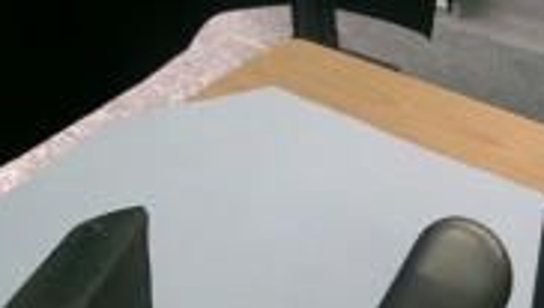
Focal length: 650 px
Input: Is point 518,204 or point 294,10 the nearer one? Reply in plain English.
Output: Point 518,204 is the nearer one.
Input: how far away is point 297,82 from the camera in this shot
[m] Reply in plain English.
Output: I'd say 0.557 m.
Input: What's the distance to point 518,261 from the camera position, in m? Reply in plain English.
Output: Looks like 0.351 m.
